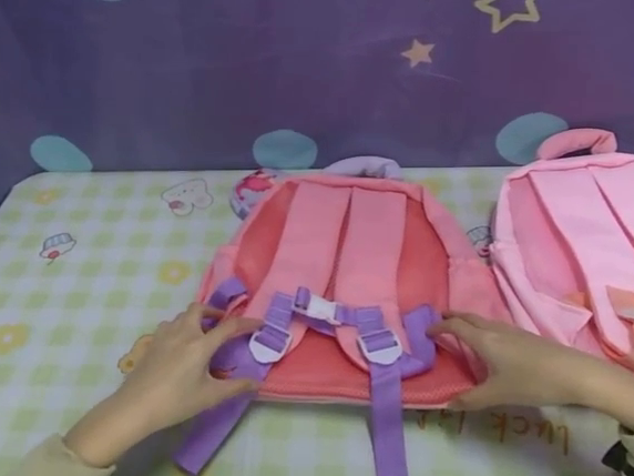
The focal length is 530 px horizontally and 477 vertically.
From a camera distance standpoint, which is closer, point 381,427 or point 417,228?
point 381,427

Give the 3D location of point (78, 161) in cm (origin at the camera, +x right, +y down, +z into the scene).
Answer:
(-33.1, -11.6, 70.9)

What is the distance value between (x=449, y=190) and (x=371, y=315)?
252mm

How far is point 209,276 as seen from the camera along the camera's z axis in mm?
547

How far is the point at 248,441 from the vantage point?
0.468 metres

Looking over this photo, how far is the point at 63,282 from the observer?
0.593m

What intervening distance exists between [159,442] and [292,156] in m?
0.401

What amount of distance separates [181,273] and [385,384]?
0.277 meters

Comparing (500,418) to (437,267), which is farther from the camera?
(437,267)

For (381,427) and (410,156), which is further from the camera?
(410,156)

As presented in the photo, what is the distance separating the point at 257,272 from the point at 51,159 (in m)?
0.385

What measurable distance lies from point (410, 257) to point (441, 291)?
0.167ft

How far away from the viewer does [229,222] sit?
651 mm

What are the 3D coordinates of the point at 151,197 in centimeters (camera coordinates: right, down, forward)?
(-21.8, -6.0, 68.4)

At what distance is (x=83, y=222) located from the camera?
657 millimetres

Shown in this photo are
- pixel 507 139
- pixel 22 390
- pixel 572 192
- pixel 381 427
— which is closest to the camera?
pixel 381 427

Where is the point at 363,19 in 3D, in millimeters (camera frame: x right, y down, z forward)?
(48, -253, 534)

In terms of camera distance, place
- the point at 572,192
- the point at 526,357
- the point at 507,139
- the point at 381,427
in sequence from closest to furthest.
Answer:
the point at 526,357
the point at 381,427
the point at 572,192
the point at 507,139

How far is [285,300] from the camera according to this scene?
0.515 m

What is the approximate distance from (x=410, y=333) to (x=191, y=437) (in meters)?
0.210

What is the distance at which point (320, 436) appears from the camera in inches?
18.39

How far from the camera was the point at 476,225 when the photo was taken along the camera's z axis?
0.623 meters

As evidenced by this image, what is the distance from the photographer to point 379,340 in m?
0.461
